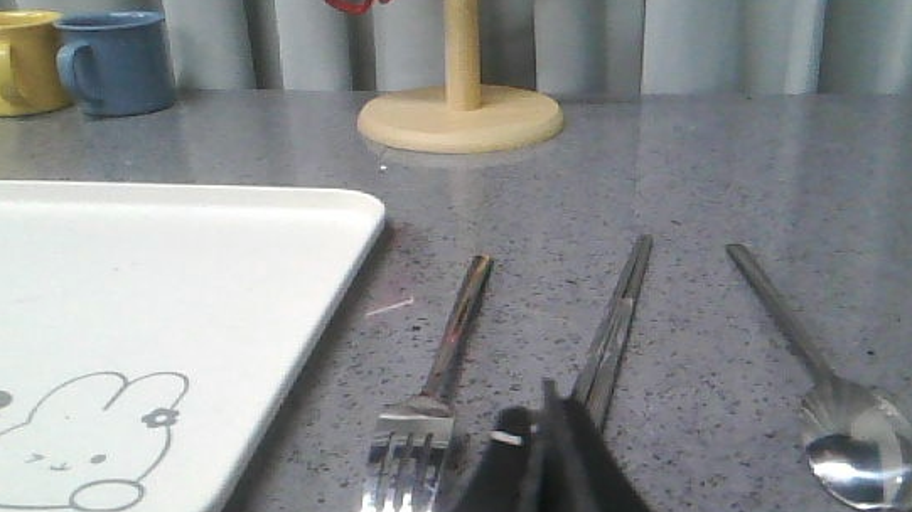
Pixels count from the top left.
How big is the gap between the gripper tips and the fork near <427, 413>? In inches, please. Digits only. 6.0
